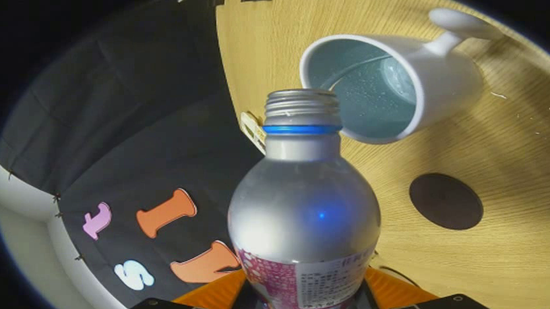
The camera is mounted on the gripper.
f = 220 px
[request] Tell me the distance from the camera to the uncapped bottle. No need to be exact.
[reply] About 0.07 m.
[request] Less than 0.18 m from the camera: is that where pixel (258, 256) is? Reply YES or NO.
[reply] YES
[request] Find the cup. Give the pixel, then the depth in metres.
[reply] (398, 85), 0.11 m
[request] Could you estimate how far pixel (301, 103) is from the camera? No need to be exact.
[reply] It's about 0.08 m away.
